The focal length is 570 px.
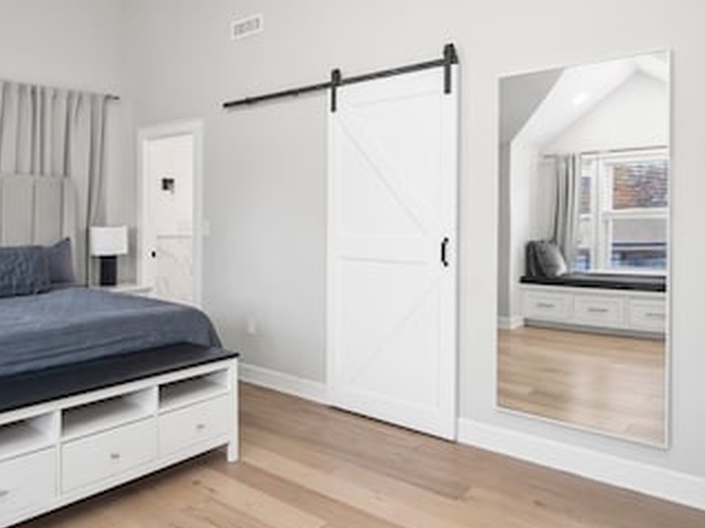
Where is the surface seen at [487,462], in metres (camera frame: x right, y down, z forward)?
(0.65, 0.99, 3.11)

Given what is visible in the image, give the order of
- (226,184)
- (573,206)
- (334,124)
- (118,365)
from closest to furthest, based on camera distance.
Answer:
(118,365)
(573,206)
(334,124)
(226,184)

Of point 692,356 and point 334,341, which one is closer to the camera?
point 692,356

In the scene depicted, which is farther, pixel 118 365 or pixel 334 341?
pixel 334 341

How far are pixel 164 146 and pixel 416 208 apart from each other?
13.4 feet

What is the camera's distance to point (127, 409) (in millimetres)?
2523

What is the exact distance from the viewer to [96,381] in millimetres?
2336

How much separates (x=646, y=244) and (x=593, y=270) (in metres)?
0.29

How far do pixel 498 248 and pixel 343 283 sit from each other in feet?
3.44

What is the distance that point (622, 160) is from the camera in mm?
2872

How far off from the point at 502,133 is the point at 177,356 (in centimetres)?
205

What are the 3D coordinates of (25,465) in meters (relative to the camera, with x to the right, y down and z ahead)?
(-1.23, 0.75, 2.06)

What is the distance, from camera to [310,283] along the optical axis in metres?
3.99

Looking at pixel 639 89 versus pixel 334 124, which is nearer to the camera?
pixel 639 89

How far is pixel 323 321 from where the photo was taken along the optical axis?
3.93 m

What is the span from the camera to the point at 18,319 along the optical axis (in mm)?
2779

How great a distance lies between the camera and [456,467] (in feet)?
9.99

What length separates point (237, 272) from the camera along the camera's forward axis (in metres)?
4.39

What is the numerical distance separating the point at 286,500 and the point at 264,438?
28.2 inches

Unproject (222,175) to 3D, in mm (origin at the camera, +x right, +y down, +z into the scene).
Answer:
(-1052, -711, 4375)

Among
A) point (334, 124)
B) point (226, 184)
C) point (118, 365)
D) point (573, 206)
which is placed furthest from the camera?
point (226, 184)

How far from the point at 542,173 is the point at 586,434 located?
130 cm

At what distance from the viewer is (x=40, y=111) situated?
4.39 metres
